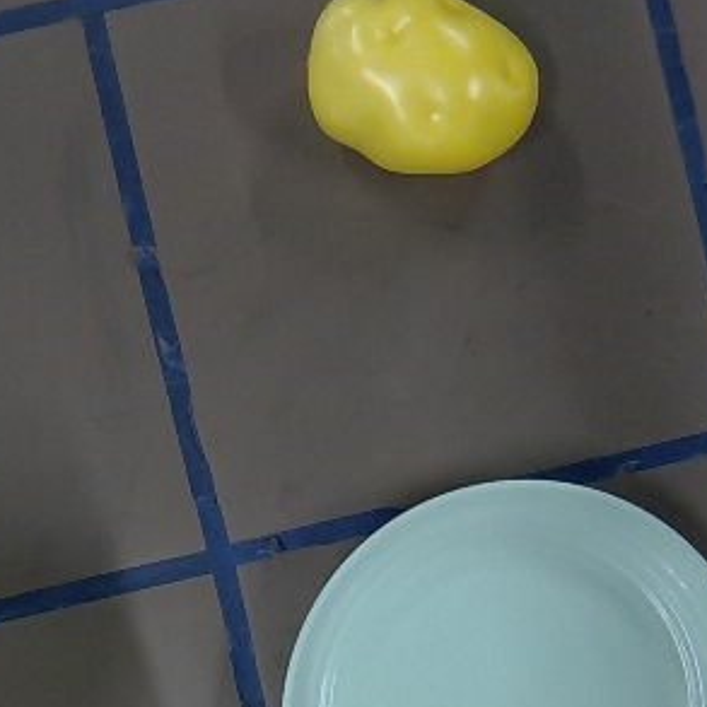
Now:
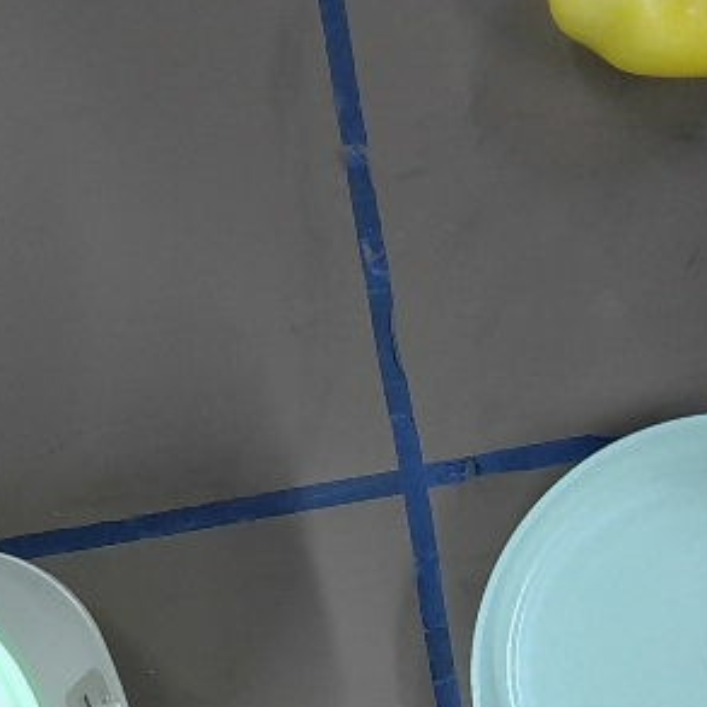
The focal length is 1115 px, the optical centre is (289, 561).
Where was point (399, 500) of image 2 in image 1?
[208, 579]
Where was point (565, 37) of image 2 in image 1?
[332, 141]
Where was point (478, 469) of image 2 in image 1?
[282, 545]
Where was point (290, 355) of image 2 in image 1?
[94, 447]
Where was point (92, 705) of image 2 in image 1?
out of view
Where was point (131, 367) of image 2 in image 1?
out of view
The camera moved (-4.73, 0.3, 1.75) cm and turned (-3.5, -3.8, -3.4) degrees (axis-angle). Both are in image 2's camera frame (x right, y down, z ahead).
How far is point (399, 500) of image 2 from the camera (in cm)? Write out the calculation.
Same point in image 1: (208, 579)
Lens distortion: small
Corrected for the turn = (208, 579) rotated by (3.5, 3.8, 3.4) degrees = (283, 508)
Shift in x = 283 - 399 = -116 px
Pixels from centre = 283 - 289 = -6 px
Depth = (focal length · move right - pixels from centre · move ahead) / shift = (1115 · (-4.73) - (-6) · 1.75) / (-116) = (-5273.95 - (-10.5)) / (-116) = -5263.45 / (-116) = 45.4 cm
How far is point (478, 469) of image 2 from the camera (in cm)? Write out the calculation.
Same point in image 1: (282, 545)
Lens distortion: small
Corrected for the turn = (282, 545) rotated by (3.5, 3.8, 3.4) degrees = (359, 478)
Shift in x = 359 - 478 = -119 px
Pixels from centre = 359 - 289 = 70 px
Depth = (focal length · move right - pixels from centre · move ahead) / shift = (1115 · (-4.73) - 70 · 1.75) / (-119) = (-5273.95 - 122.5) / (-119) = -5396.45 / (-119) = 45.3 cm
